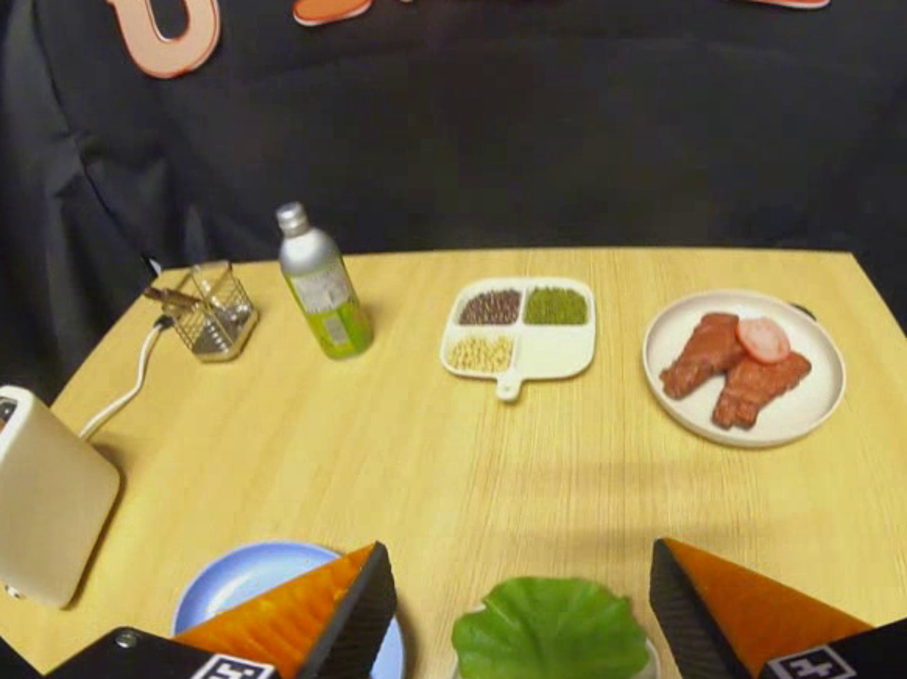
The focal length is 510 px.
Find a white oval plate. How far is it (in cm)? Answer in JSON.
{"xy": [801, 408], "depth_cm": 40.7}
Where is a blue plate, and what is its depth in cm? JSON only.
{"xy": [254, 564], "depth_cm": 33.4}
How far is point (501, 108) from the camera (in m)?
0.576
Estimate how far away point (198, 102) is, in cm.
64.7
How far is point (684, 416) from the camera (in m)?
0.404
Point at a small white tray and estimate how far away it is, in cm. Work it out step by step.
Pixel: (552, 346)
Opposite edges: (443, 335), (594, 342)
Size in pixels = sqrt((594 - 443)^2 + (342 - 335)^2) = 151 px
Actual size ≈ 16.0 cm
Depth = focal length * actual size / size in pixels = 510 * 16.0 / 151 = 54.0 cm
